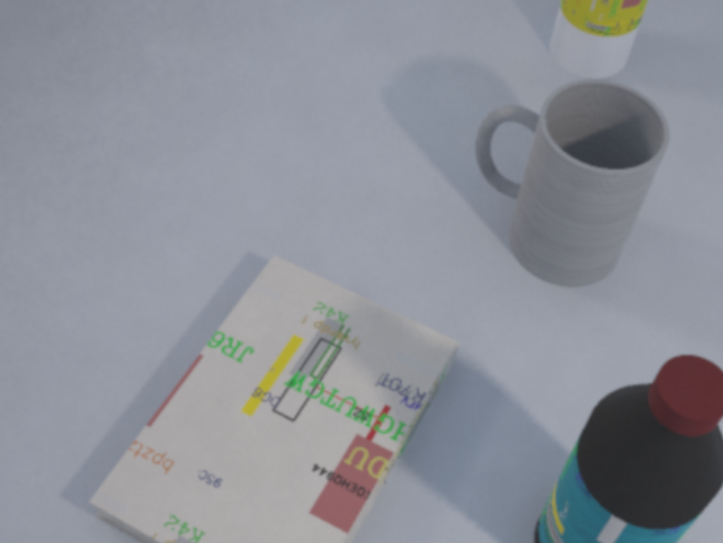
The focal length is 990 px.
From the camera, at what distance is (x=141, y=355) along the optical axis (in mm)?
592

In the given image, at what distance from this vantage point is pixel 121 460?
53.1 cm

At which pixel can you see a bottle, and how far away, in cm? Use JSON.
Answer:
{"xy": [635, 481], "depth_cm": 41.5}

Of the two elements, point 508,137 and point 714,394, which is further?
point 508,137

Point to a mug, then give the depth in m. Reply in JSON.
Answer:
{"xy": [568, 195], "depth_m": 0.570}

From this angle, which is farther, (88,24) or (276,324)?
(88,24)

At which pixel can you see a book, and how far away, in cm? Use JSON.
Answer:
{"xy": [278, 440], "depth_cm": 54.2}

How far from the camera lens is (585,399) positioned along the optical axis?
0.588 m

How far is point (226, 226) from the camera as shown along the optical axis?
2.138 feet

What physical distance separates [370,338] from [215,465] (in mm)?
117

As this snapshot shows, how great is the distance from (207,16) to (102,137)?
144 mm

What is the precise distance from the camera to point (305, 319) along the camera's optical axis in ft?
1.930

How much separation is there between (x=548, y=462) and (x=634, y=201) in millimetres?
158

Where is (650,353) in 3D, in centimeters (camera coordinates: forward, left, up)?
(60.9, -17.7, -5.1)

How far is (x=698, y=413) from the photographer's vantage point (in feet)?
1.266

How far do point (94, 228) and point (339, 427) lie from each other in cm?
22.0

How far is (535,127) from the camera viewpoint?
0.592m

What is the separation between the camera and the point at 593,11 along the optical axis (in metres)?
0.703

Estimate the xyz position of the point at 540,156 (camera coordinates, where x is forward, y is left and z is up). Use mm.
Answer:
(574, -103, 66)

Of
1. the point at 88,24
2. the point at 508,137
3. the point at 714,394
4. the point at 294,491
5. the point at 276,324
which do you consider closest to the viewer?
the point at 714,394
